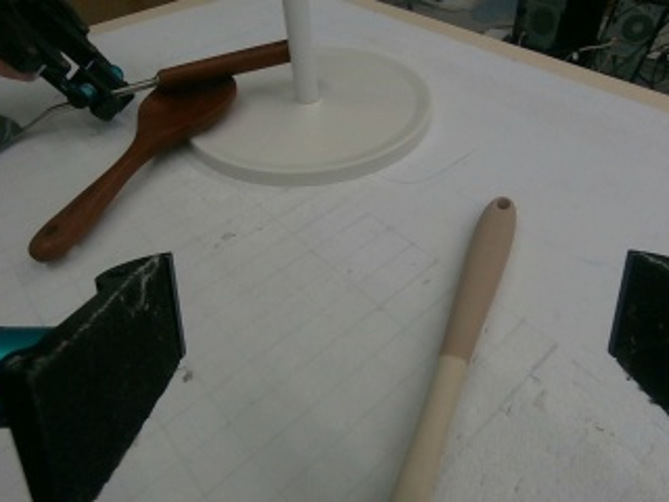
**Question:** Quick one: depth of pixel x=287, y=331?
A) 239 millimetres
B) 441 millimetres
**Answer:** A) 239 millimetres

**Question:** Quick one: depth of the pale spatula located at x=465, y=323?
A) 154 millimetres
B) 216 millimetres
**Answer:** B) 216 millimetres

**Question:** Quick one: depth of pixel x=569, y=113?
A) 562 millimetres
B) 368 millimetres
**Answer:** B) 368 millimetres

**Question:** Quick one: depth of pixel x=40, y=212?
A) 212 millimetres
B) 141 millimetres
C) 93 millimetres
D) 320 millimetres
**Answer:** D) 320 millimetres

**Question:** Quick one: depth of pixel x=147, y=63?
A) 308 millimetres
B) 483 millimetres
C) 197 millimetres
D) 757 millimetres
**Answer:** B) 483 millimetres

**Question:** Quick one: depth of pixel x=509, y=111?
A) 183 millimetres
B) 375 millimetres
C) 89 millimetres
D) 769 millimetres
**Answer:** B) 375 millimetres

